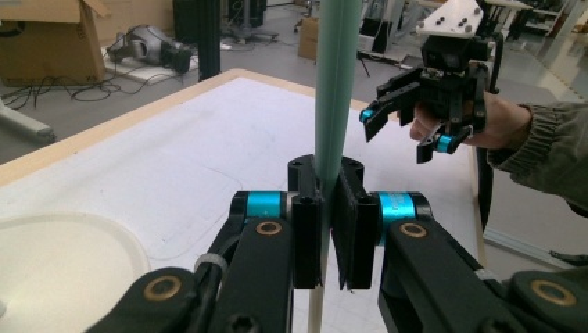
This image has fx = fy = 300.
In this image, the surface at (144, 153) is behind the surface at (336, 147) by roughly 32.5 centimetres.
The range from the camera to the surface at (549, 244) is 122.0 centimetres.
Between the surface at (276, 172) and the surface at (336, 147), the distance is 32.6 centimetres.
